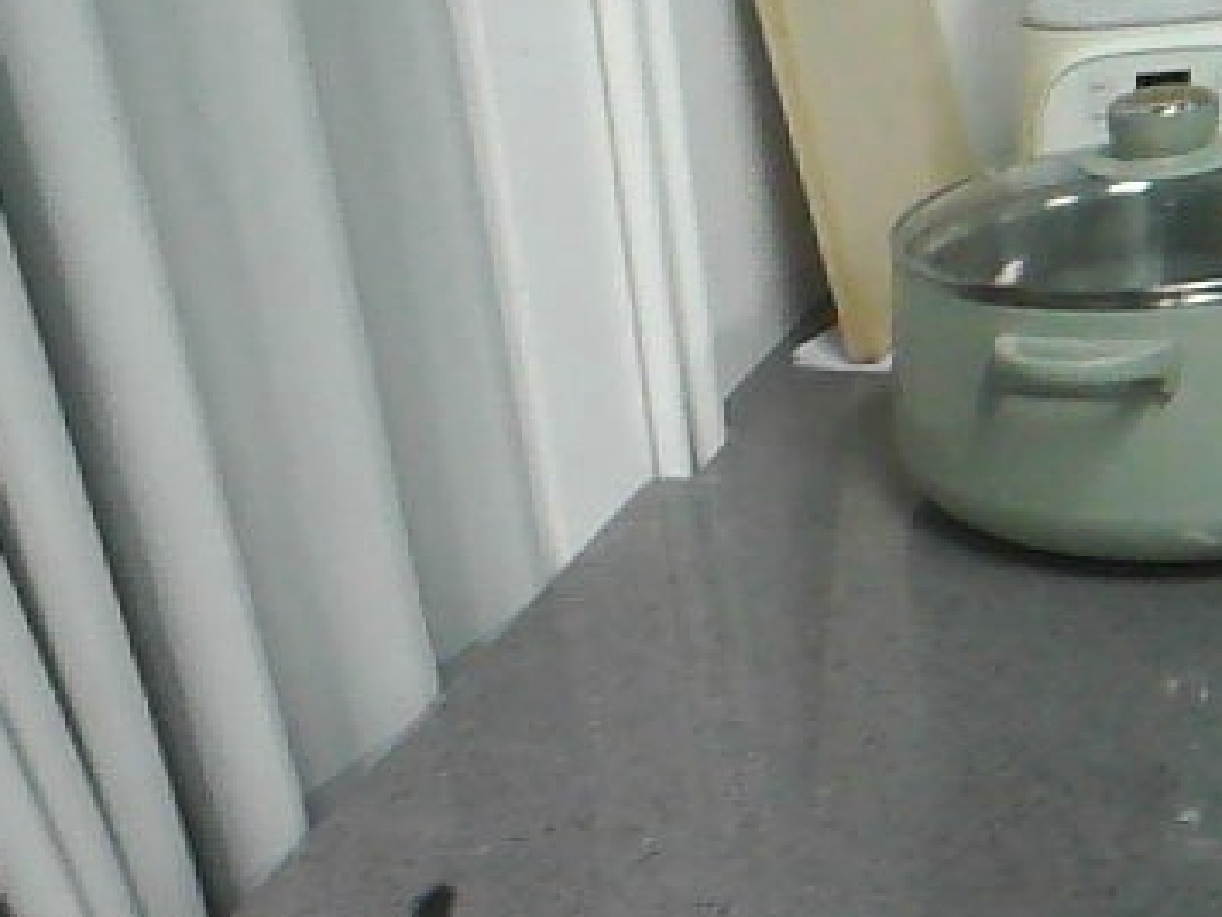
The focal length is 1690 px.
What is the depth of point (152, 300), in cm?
62.2
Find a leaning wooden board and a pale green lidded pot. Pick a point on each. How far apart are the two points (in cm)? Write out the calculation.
Leaning wooden board: pixel (846, 56), depth ~ 98.1 cm
Pale green lidded pot: pixel (1189, 331), depth ~ 68.5 cm
Offset across the image ~ 20.7 cm
Depth offset = 98.1 - 68.5 = 29.6 cm
Straight-line distance = sqrt(offset across the image**2 + depth offset**2) = sqrt(20.7**2 + 29.6**2) = 36.1 cm
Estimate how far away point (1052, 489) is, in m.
0.750
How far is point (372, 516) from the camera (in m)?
0.743
